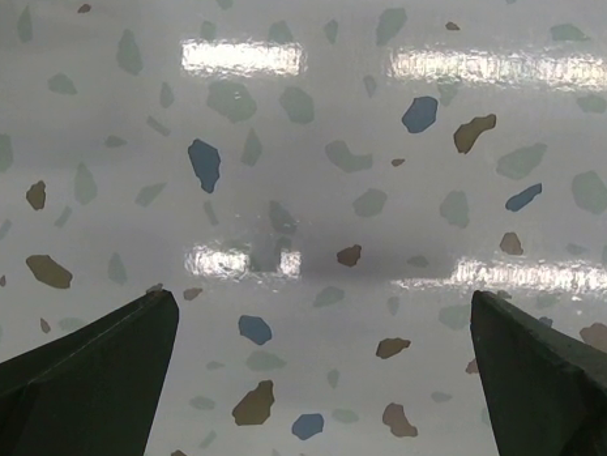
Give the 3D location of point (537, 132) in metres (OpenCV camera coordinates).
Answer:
(0.092, -0.038, 0.192)

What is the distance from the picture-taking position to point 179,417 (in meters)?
0.238

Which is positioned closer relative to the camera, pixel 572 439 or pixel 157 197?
pixel 572 439

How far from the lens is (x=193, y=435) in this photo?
0.785 ft

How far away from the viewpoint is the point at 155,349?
0.136m

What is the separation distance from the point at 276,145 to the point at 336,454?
141 millimetres

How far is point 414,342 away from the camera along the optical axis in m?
0.217

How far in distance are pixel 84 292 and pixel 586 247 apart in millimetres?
215

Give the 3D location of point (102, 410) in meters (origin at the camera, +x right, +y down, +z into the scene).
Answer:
(-0.040, 0.037, 0.107)

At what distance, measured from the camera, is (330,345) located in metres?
0.222

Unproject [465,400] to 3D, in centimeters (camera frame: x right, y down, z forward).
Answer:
(7.1, 7.6, 22.0)

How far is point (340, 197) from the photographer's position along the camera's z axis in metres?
0.208

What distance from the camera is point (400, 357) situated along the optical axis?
0.720 ft

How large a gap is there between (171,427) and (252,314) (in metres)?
0.069

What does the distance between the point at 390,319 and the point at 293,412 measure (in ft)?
0.204

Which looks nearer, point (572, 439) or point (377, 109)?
point (572, 439)

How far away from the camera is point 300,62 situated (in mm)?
198

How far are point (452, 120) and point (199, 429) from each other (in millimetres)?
176

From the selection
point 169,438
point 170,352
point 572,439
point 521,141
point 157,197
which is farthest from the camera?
point 169,438

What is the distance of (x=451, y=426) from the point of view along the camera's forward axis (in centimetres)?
22.3

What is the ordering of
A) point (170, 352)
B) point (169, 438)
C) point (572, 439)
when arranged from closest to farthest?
1. point (572, 439)
2. point (170, 352)
3. point (169, 438)

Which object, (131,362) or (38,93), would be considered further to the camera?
(38,93)

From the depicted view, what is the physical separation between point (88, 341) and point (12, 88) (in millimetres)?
154
